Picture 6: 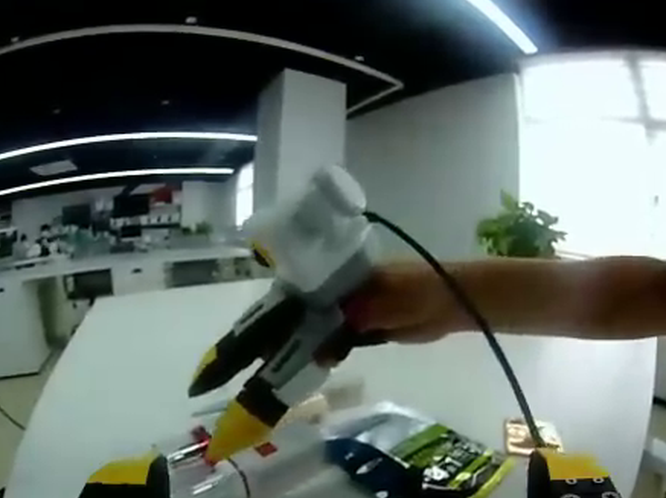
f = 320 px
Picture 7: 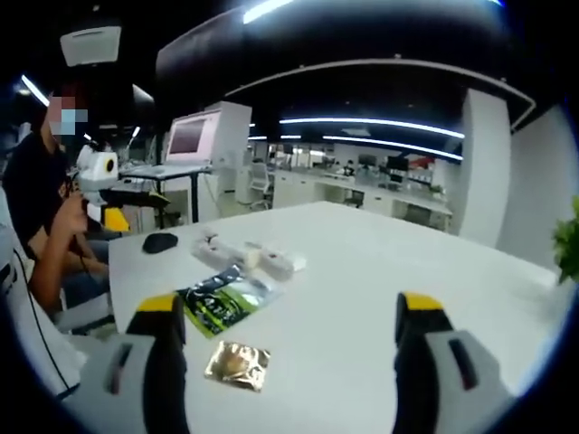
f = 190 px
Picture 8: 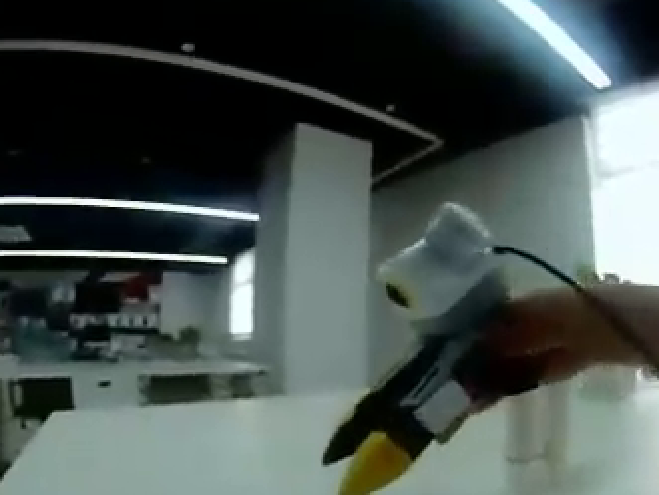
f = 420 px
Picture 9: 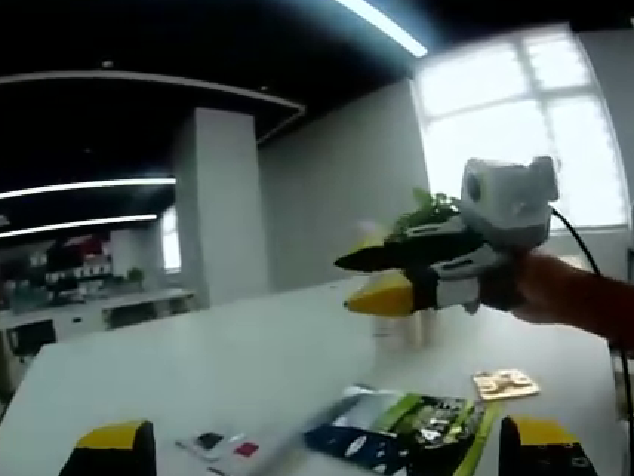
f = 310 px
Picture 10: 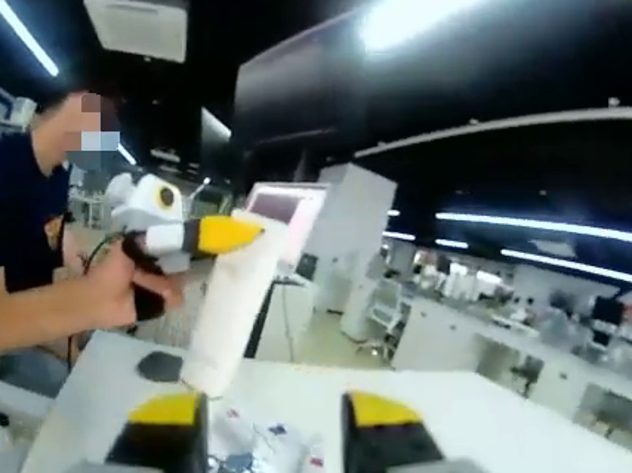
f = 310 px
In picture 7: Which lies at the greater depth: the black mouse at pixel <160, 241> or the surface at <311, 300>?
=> the black mouse at pixel <160, 241>
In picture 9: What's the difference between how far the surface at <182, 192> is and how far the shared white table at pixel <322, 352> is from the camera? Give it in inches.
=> 104.5 in
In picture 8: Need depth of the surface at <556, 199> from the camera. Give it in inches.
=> 104.1 in
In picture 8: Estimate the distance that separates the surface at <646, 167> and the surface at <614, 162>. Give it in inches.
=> 9.5 in
